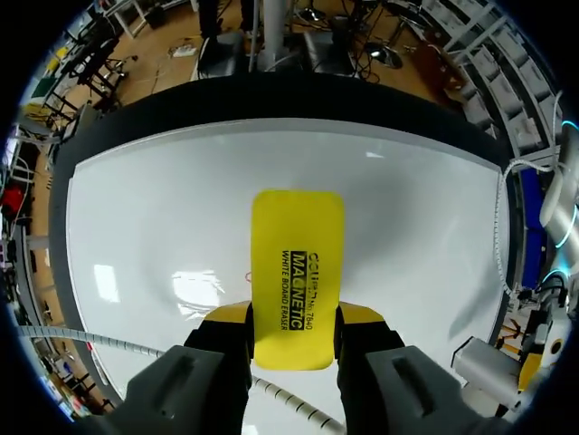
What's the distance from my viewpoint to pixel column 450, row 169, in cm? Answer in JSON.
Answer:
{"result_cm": 19.7}
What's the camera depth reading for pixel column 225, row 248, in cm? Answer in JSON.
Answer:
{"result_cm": 17.1}
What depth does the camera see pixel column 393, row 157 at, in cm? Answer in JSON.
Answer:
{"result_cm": 18.8}
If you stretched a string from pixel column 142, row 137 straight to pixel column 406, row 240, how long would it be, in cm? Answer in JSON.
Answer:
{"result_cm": 34.3}
